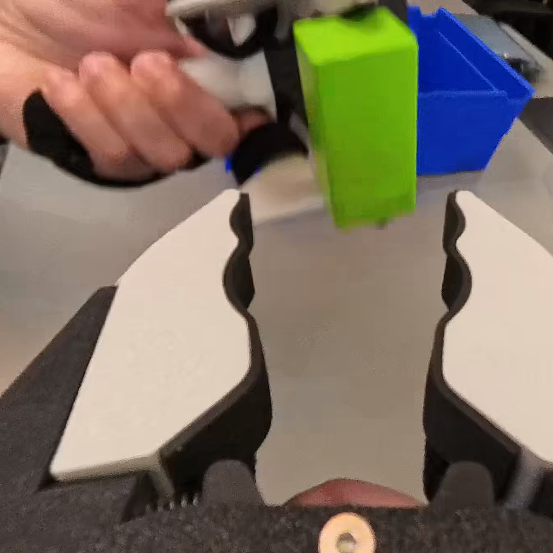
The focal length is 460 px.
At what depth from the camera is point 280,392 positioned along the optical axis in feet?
1.014

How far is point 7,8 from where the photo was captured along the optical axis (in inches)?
8.40

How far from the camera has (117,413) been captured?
74 mm

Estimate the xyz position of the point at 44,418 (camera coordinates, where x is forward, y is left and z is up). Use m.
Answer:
(0.075, 0.032, -0.019)

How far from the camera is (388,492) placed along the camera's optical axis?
260mm

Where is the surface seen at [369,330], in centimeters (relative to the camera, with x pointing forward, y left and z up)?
(33.8, -7.4, -3.7)

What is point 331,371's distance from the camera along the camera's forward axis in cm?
31.8

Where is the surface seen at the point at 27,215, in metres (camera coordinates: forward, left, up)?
(0.406, 0.193, 0.055)

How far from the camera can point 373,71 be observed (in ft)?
0.402

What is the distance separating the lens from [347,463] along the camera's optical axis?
28.1 cm

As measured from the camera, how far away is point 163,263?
0.102 m

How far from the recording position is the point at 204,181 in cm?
44.0
